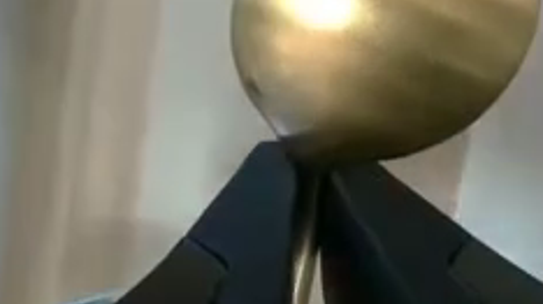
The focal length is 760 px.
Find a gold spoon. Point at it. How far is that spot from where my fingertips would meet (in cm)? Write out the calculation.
Where the fingertips would meet: pixel (314, 180), depth ≈ 11.0 cm
Gold spoon: pixel (386, 10), depth ≈ 9.3 cm
Forward = object depth - fingertip depth = 9.3 - 11.0 = -1.7 cm
Right of the fingertips ≈ 0.7 cm
Down from the fingertips ≈ -2.4 cm
Distance = √(forward² + right² + down²) = √((-1.7)² + 0.7² + (-2.4)²) = 3.0 cm
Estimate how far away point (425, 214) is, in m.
0.080
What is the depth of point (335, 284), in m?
0.087
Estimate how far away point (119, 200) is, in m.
0.150
